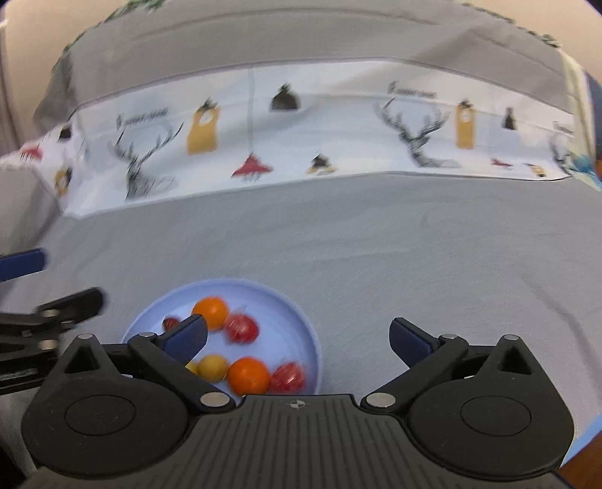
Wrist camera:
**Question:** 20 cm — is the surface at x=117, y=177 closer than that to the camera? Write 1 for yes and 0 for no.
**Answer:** 0

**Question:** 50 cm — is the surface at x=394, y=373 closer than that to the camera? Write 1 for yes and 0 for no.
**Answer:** 1

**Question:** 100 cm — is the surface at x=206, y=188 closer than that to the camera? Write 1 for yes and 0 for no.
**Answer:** 1

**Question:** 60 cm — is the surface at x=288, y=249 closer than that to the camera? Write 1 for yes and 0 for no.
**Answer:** 1

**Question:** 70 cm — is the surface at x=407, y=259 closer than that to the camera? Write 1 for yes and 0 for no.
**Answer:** 1

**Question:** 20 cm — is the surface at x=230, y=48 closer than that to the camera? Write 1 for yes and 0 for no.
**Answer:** 0

